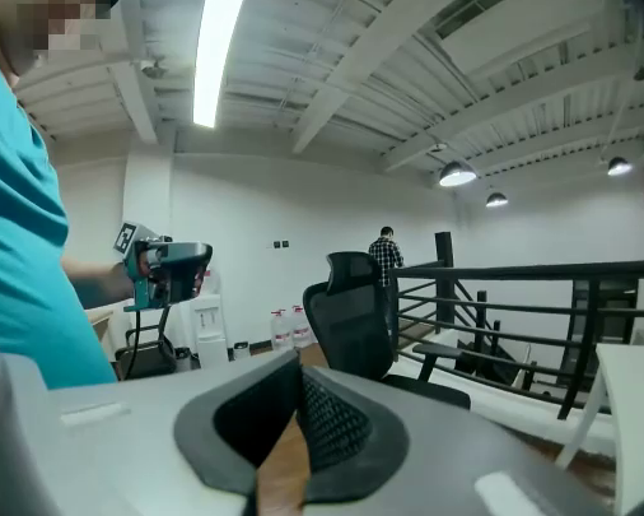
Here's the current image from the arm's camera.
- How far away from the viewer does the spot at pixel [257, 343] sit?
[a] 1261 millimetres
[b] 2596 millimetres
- b
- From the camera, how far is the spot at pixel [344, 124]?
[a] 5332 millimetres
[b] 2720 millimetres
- b
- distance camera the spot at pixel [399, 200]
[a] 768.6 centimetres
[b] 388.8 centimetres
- b
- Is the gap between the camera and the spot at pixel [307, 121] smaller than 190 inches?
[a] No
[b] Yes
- b
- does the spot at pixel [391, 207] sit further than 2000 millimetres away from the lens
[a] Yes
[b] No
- a
